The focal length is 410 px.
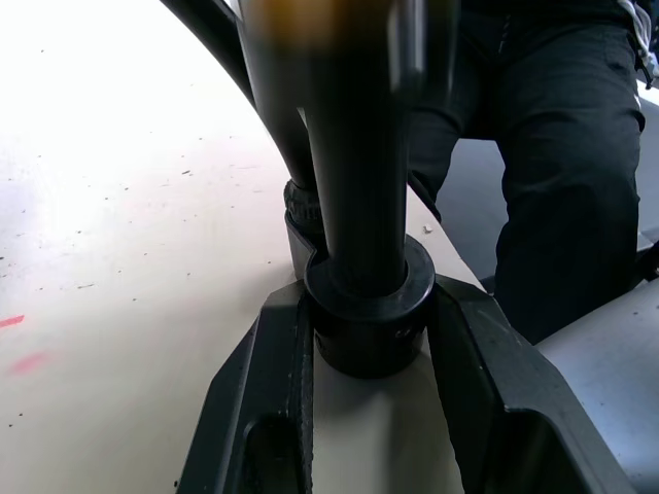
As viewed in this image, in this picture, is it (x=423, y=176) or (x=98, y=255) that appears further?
(x=423, y=176)

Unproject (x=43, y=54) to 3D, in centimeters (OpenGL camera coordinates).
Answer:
(-16.8, 11.1, -23.3)

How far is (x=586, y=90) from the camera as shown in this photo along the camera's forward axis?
0.521 meters

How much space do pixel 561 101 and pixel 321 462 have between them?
1.922 ft

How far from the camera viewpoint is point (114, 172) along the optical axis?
15.0 cm

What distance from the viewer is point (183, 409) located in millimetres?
88

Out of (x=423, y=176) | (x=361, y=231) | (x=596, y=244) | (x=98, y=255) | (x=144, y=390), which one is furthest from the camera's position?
(x=423, y=176)

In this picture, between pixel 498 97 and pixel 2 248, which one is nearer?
pixel 2 248

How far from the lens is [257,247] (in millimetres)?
122

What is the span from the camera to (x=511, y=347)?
0.067 metres

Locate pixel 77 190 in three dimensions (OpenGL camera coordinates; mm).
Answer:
(-90, 19, -143)

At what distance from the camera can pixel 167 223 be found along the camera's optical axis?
0.421 feet

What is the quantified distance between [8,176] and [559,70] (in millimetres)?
627

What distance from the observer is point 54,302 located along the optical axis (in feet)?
0.360

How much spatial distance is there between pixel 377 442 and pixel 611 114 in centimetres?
56.7

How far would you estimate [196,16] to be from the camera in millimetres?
65

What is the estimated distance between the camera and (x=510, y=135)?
0.584m

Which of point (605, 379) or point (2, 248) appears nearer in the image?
point (2, 248)

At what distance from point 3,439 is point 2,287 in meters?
0.048

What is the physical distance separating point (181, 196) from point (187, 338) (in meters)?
0.057

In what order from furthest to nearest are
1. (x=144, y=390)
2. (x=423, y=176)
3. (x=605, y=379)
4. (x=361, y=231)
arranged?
(x=423, y=176) > (x=605, y=379) > (x=144, y=390) > (x=361, y=231)

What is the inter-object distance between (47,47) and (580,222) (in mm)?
515

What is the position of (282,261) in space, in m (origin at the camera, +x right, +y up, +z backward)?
(-0.014, -0.005, -0.118)
